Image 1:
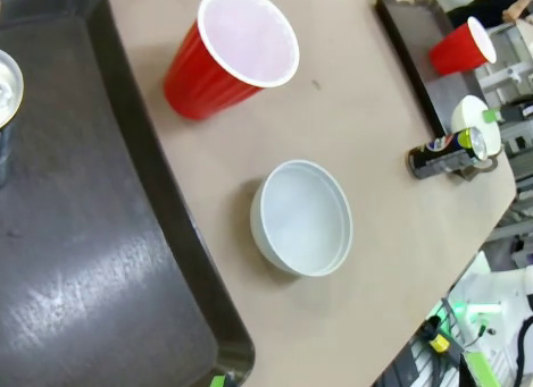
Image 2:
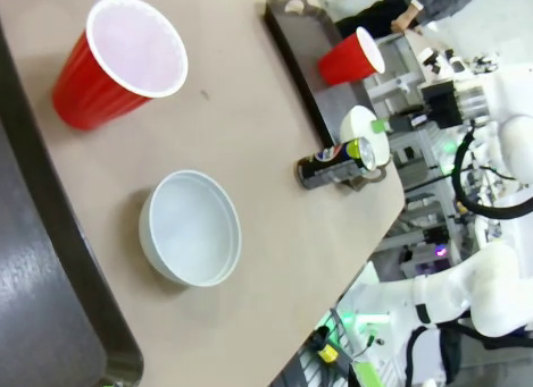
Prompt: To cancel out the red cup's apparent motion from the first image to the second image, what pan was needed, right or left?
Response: left

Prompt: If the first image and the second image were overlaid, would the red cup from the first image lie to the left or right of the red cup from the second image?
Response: right

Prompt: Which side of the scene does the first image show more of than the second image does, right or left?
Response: left

